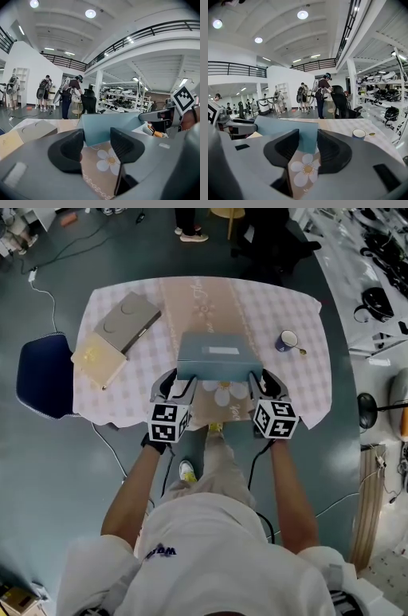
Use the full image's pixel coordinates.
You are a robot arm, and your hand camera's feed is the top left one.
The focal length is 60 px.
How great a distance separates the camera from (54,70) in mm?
2414

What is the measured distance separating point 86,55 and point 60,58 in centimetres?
284.3

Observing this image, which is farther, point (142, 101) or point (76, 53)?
point (76, 53)

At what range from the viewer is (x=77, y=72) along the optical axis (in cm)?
447.4

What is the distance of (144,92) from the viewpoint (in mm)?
1743

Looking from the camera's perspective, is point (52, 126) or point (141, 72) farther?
point (141, 72)

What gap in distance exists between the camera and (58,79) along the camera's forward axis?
2.627 m

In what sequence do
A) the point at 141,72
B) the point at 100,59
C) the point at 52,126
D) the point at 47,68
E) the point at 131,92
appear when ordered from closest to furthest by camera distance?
1. the point at 52,126
2. the point at 131,92
3. the point at 47,68
4. the point at 141,72
5. the point at 100,59

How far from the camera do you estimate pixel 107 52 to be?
292.9 cm

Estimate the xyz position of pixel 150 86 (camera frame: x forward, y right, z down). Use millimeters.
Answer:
(4666, 4953, -1257)

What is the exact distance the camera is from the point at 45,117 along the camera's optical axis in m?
1.616

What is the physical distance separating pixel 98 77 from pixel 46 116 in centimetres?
292.2

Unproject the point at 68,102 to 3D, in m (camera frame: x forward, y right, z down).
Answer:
(1.588, -0.929, 0.076)

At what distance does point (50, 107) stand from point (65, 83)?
2.254 metres

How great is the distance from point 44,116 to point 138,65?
4.369 m

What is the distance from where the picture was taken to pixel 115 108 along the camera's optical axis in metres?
2.768

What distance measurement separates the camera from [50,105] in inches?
106.91

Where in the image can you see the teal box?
(105, 127)
